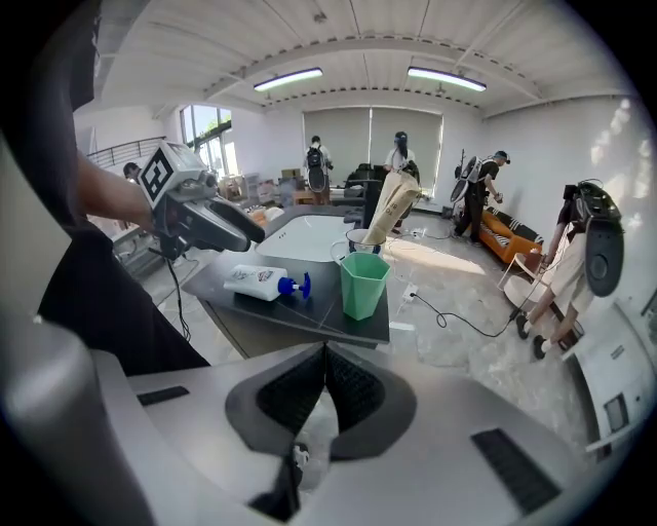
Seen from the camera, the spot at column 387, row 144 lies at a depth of 3.05 meters.
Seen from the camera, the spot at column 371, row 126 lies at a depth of 2.93 meters.
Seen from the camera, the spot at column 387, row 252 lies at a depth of 1.98 meters.
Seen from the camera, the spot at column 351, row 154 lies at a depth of 3.41 meters.
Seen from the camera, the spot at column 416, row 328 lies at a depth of 1.03 meters.
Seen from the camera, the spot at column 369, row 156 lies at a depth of 3.33 meters.
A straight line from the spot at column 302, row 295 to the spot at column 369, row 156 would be 4.20 meters long.
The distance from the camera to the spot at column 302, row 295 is 0.29 meters.
